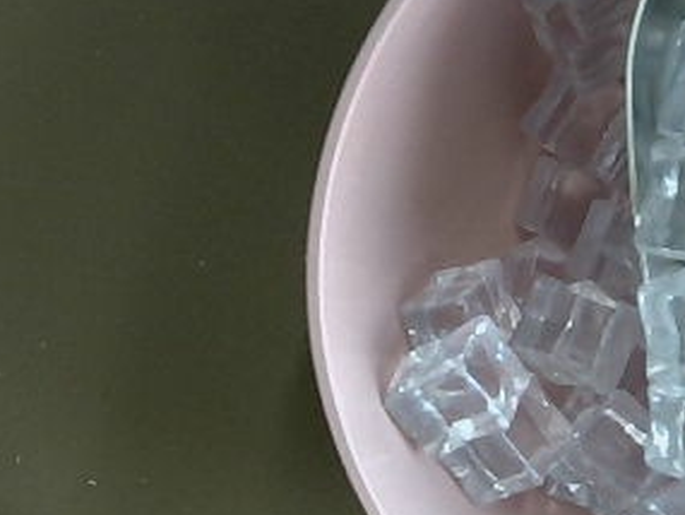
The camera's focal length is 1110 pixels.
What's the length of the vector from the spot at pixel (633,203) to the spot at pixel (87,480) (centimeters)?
~20 cm
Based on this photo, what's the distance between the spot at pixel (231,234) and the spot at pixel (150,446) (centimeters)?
Best guess: 7 cm.
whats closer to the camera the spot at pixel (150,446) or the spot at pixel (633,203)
The spot at pixel (633,203) is nearer.
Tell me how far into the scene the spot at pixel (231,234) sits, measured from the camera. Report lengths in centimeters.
About 33 cm.
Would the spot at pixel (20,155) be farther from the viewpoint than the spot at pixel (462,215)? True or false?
true
